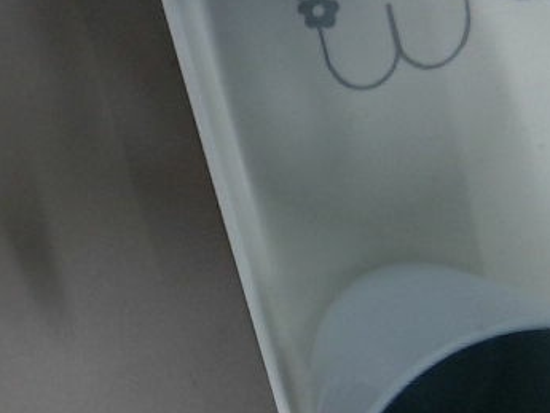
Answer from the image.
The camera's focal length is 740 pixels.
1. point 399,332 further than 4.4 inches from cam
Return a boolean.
true
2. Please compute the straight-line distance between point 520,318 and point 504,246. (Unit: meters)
about 0.046 meters
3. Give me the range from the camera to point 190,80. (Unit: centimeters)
about 19.4 centimeters
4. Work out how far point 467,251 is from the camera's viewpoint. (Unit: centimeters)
about 21.5 centimeters
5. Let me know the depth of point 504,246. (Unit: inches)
about 8.5 inches
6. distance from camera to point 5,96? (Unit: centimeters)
about 19.3 centimeters
